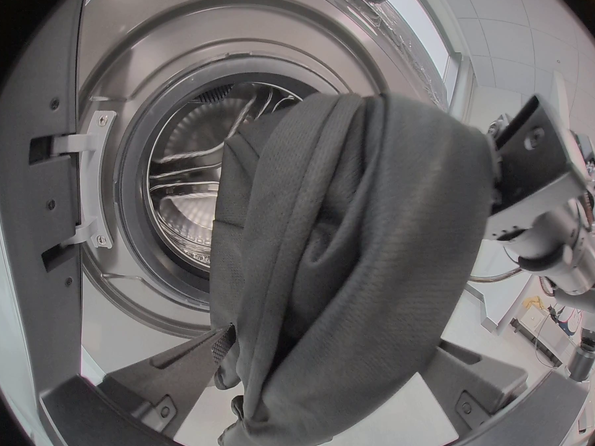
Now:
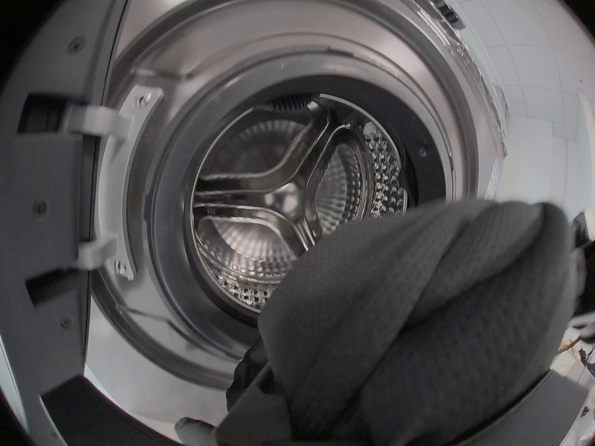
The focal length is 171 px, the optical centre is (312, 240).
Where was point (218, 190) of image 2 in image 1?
[174, 171]
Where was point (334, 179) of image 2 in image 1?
hidden
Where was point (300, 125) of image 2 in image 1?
[245, 100]
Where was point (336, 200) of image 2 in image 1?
hidden
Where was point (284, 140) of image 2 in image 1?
[232, 113]
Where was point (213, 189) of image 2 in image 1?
[170, 170]
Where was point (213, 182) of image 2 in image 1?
[168, 163]
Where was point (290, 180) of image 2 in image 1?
hidden
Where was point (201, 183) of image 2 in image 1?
[157, 166]
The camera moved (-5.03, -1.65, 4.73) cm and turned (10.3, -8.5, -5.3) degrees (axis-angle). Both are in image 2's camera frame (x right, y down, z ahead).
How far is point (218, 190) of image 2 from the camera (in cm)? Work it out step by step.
Same point in image 1: (174, 171)
Lens distortion: too large to triangulate
Depth by eye: about 34.2 cm
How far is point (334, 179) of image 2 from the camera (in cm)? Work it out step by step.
Same point in image 1: hidden, so can't triangulate
Depth by eye: about 43.5 cm
